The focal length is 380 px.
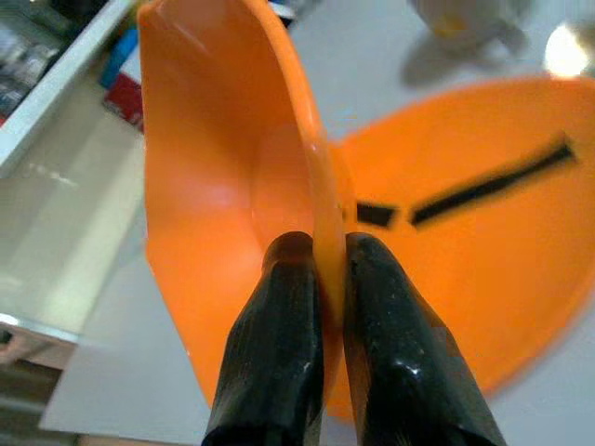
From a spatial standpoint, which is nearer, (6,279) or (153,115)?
(153,115)

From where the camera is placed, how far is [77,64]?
774 mm

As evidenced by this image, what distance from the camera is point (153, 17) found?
0.502 ft

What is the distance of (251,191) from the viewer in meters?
0.213

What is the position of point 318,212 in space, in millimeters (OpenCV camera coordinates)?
(4, -1, 78)

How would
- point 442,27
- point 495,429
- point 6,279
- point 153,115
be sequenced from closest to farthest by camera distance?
1. point 495,429
2. point 153,115
3. point 442,27
4. point 6,279

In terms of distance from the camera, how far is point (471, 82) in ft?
0.882

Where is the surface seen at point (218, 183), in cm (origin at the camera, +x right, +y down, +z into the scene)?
(-4.7, -2.0, 22.0)

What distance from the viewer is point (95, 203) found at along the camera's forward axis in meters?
0.882

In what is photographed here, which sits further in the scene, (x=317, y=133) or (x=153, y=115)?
(x=153, y=115)

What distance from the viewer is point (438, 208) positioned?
0.738ft

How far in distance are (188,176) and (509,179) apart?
17.8 centimetres

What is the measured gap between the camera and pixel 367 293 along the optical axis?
0.221 feet

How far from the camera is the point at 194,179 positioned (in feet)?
0.724

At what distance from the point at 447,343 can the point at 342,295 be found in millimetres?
22

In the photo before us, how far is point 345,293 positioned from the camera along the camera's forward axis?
76 mm

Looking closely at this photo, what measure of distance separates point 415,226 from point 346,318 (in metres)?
0.170

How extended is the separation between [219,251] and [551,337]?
16.7 cm

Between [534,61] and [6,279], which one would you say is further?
[6,279]

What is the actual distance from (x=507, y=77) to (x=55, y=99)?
2.586 ft

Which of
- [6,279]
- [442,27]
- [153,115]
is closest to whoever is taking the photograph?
[153,115]

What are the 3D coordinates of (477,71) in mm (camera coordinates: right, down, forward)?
(129, -105, 269)

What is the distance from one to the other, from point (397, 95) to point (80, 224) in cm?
78.5
